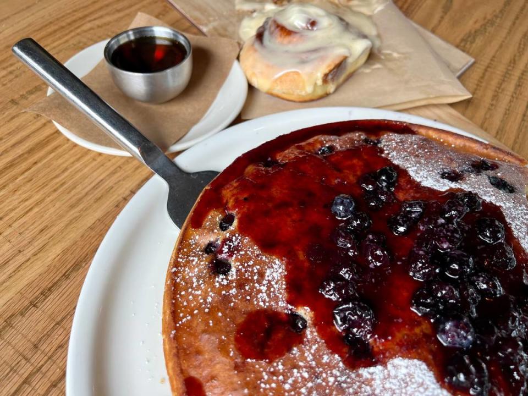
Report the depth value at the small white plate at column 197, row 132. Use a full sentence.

Looking through the camera, the small white plate at column 197, row 132 is about 21.6 inches away.

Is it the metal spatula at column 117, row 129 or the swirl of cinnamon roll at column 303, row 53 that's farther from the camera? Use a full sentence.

Depth comparison of the metal spatula at column 117, row 129 and the swirl of cinnamon roll at column 303, row 53: the farther is the swirl of cinnamon roll.

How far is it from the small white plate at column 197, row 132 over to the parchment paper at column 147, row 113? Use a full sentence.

The 3D distance between the small white plate at column 197, row 132 and the parchment paper at column 147, row 113 comes to 1.7 inches.

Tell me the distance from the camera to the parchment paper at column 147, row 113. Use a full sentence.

The parchment paper at column 147, row 113 lies at roughly 22.0 inches from the camera.

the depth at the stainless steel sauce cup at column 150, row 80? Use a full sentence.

In this image, the depth of the stainless steel sauce cup at column 150, row 80 is roughly 21.3 inches.

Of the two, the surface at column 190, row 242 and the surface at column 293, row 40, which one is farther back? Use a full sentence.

Between the surface at column 190, row 242 and the surface at column 293, row 40, the one lying at greater depth is the surface at column 293, row 40.

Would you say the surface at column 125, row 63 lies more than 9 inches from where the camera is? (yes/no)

yes

